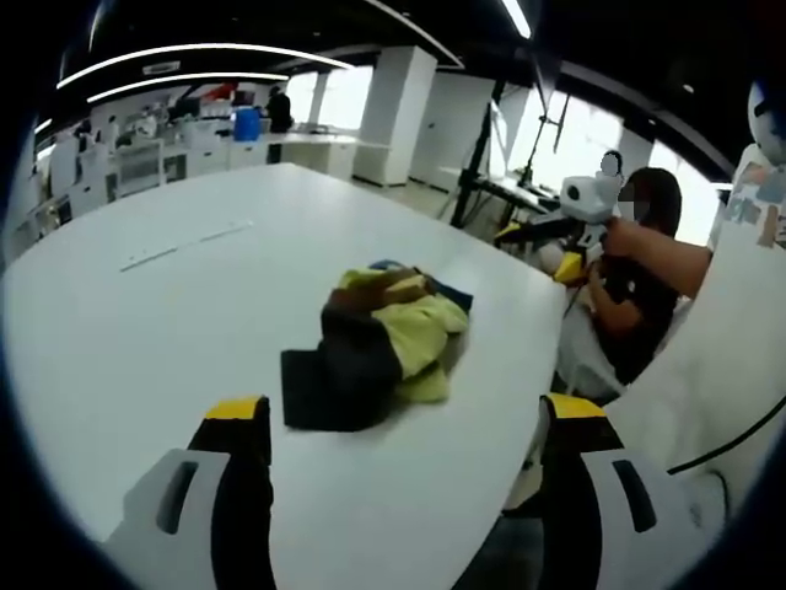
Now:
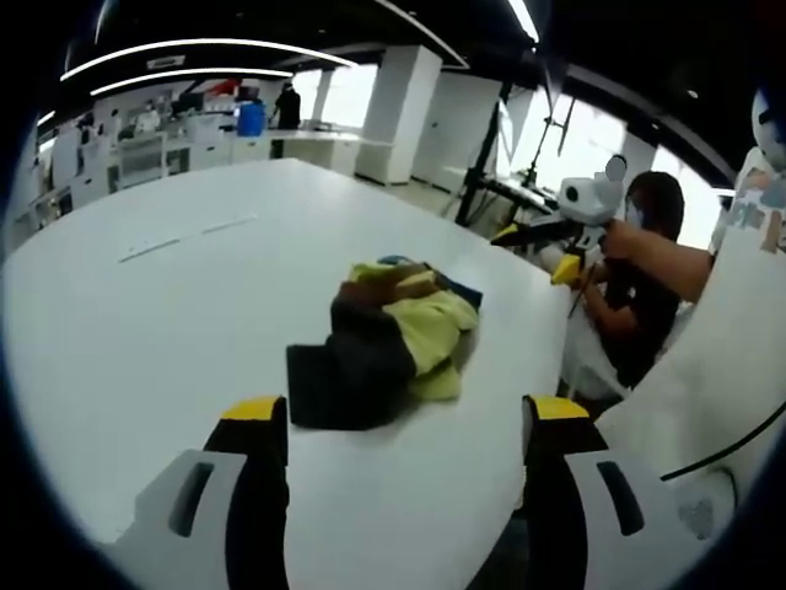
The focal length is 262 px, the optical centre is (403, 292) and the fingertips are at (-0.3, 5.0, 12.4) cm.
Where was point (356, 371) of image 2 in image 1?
[347, 375]
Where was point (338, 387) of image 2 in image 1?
[329, 391]
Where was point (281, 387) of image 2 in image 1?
[275, 391]
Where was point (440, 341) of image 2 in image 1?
[427, 344]
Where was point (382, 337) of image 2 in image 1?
[371, 341]
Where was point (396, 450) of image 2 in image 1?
[386, 451]
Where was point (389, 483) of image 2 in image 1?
[379, 482]
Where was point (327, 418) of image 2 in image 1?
[319, 420]
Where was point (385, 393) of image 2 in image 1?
[375, 396]
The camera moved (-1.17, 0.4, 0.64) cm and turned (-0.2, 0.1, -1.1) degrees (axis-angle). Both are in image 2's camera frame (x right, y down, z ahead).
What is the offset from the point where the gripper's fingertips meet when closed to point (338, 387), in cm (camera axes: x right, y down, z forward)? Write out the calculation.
Same point in image 1: (329, 391)
Lens distortion: too large to triangulate
Estimated depth ≈ 20.4 cm
Right of the camera ≈ -5.4 cm
Down from the camera ≈ 8.0 cm
Offset = (right, down, depth) - fingertips = (-5.4, 8.0, 20.4) - (-0.3, 5.0, 12.4) = (-5.1, 3.0, 8.0) cm
Would closing now pinch that exact spot? no
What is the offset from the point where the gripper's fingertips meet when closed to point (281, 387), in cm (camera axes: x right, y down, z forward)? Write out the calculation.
Same point in image 1: (275, 391)
Lens distortion: too large to triangulate
Estimated depth ≈ 19.4 cm
Right of the camera ≈ -10.3 cm
Down from the camera ≈ 8.1 cm
Offset = (right, down, depth) - fingertips = (-10.3, 8.1, 19.4) - (-0.3, 5.0, 12.4) = (-10.0, 3.1, 7.0) cm
Would closing now pinch that exact spot? no
